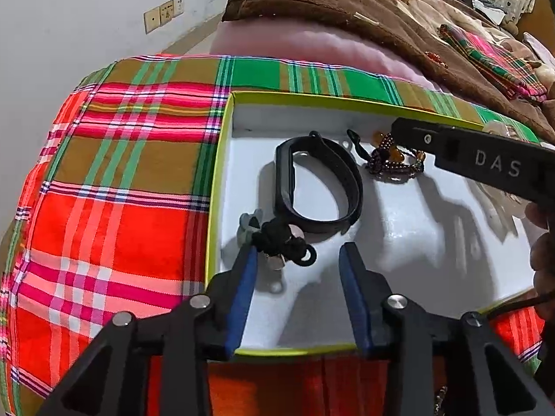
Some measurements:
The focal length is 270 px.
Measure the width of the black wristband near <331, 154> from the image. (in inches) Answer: about 2 in
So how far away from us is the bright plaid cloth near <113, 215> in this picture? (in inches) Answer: about 5 in
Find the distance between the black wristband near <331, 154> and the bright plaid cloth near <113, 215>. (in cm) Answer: about 14 cm
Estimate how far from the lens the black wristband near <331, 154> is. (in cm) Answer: about 17 cm
